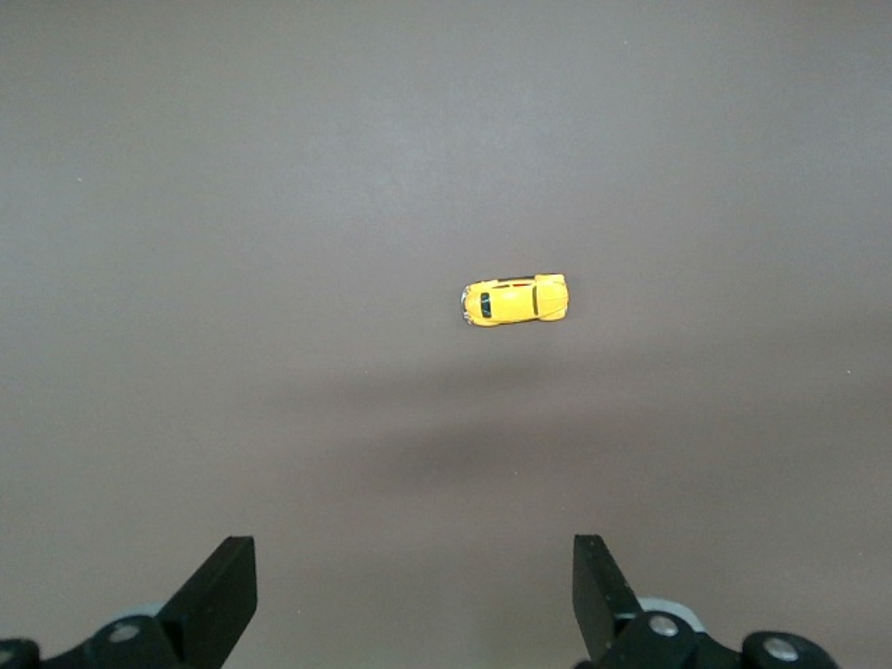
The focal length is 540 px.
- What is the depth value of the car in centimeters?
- Approximately 54.6 cm.
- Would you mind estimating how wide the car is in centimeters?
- Approximately 4.4 cm.
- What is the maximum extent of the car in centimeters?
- Approximately 10.9 cm.
